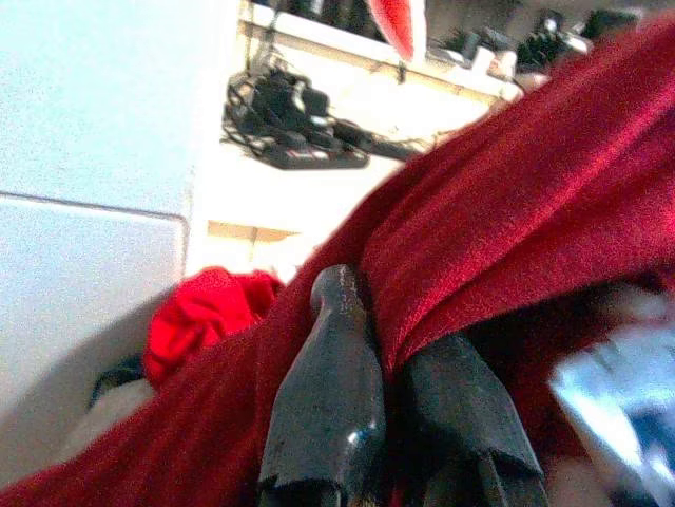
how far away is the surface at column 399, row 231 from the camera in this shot About 9.6 centimetres from the camera.
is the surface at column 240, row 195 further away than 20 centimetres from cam yep
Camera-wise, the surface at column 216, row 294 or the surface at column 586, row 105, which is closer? The surface at column 586, row 105.
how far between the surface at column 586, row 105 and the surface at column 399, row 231 About 4.3 centimetres, straight-line.
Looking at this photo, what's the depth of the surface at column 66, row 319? Its depth is about 26.4 centimetres.
